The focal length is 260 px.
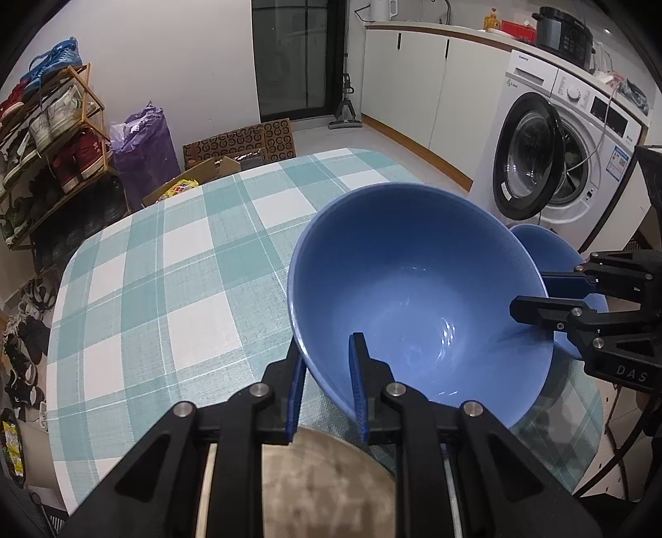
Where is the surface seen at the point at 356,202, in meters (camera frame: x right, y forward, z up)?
(0.019, 0.166, 0.049)

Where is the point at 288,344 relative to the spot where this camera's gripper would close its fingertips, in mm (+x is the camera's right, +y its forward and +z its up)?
(-39, 102, -31)

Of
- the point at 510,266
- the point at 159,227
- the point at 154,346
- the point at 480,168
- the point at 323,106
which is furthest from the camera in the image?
the point at 323,106

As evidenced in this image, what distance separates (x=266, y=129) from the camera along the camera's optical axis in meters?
0.973

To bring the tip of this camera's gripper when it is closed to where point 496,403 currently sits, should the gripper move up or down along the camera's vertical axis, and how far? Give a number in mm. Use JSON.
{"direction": "down", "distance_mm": 44}

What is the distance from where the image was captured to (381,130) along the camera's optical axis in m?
1.658

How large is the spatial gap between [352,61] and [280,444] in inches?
82.68

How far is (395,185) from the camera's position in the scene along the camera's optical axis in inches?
6.74

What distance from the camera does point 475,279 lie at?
0.183 metres

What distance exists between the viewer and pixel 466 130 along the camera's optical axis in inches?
40.00

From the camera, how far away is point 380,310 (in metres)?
0.197

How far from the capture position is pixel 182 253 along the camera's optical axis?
305mm

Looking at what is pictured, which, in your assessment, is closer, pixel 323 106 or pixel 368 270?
pixel 368 270

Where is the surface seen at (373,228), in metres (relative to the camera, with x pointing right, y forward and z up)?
(0.032, 0.182, 0.034)

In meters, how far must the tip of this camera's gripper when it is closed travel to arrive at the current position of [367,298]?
0.074

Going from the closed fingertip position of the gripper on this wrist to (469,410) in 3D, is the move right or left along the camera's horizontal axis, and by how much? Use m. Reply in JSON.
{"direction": "right", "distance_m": 0.046}

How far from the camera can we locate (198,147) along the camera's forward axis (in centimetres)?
87.2

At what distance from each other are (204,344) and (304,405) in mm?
117

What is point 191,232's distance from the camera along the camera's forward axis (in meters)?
0.330

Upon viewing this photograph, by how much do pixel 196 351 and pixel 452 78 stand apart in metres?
1.512

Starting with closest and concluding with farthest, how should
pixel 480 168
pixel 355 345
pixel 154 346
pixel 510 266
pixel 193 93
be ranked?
pixel 355 345 < pixel 510 266 < pixel 154 346 < pixel 193 93 < pixel 480 168

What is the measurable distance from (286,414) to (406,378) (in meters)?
0.132

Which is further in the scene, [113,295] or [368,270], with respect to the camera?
[113,295]

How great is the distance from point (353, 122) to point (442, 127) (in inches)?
31.26

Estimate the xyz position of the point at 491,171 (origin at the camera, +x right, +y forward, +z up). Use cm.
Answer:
(73.2, 90.6, 47.0)

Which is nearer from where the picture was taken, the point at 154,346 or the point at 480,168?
the point at 154,346
